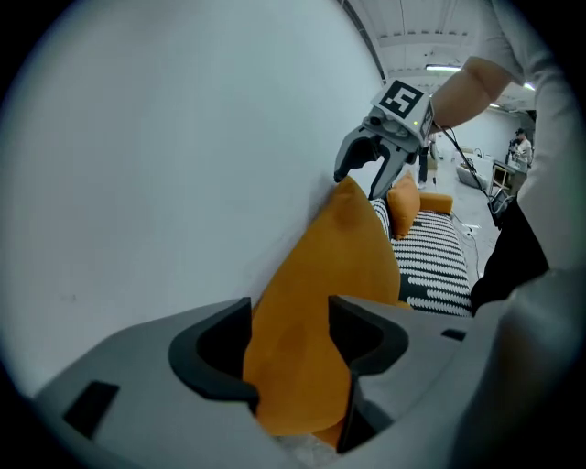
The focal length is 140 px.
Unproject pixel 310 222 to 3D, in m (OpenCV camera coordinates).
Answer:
(0.045, -0.026, 0.278)

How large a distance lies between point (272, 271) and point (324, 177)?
0.23 meters

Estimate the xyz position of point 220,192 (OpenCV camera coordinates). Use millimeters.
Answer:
(-73, -45, 135)

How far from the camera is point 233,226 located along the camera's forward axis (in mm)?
153

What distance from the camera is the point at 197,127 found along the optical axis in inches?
4.01

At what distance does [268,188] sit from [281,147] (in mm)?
69

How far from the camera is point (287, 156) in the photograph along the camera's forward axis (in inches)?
7.74

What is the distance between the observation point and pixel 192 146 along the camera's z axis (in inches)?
4.12

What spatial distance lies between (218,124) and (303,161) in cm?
15.2

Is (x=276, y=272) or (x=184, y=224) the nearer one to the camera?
(x=184, y=224)

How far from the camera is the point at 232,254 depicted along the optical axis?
0.513 feet

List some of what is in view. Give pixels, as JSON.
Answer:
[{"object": "cushion", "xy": [339, 256]}]

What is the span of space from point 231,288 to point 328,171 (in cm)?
30.7

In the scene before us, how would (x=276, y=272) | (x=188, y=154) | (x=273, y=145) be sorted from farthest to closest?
(x=276, y=272), (x=273, y=145), (x=188, y=154)

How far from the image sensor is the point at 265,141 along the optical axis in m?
0.16

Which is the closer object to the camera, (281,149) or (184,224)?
(184,224)

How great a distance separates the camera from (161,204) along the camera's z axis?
96 mm

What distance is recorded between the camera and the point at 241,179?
5.90 inches
